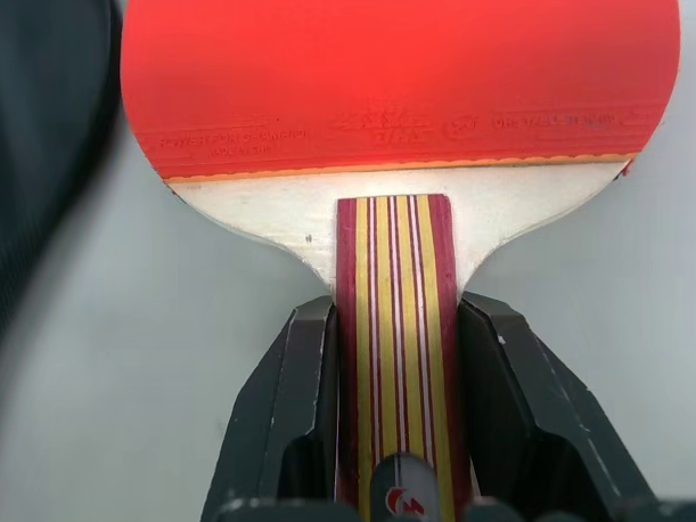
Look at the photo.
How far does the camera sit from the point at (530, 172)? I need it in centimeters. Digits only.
9.9

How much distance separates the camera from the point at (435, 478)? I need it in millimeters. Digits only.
77

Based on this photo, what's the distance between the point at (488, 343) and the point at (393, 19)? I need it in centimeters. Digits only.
7.8

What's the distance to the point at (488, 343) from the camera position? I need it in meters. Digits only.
0.074

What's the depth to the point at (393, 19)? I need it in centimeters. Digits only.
10.5

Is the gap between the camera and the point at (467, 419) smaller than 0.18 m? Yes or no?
Yes

